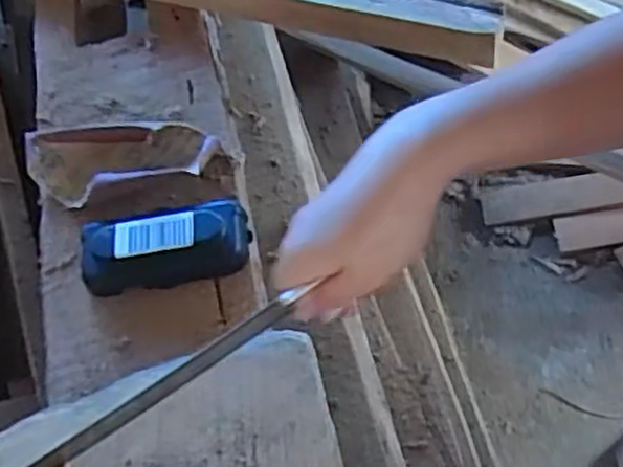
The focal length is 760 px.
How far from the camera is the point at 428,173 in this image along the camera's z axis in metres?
0.36

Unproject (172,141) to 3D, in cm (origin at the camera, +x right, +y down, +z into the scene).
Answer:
(-9.9, -6.8, 58.8)

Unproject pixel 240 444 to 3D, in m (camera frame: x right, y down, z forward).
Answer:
(-0.038, 0.121, 0.460)

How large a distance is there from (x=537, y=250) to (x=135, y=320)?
101.5 cm

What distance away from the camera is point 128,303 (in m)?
0.54

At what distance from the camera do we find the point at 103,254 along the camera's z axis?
531mm

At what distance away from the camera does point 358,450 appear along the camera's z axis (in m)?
0.57

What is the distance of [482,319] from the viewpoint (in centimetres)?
137.6

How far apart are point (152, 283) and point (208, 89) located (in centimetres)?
16.9

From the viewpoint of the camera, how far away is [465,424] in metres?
0.81

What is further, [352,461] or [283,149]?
[283,149]

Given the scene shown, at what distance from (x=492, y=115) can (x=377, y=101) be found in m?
1.36

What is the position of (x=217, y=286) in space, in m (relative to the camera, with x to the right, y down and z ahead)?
(-0.060, 0.035, 0.533)

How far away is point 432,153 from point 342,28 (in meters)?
0.27

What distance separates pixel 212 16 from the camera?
0.66 metres

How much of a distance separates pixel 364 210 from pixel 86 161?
291 millimetres

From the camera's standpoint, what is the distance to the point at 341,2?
0.58m

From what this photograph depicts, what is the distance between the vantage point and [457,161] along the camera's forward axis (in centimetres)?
36.0

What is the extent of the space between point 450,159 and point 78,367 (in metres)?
0.29
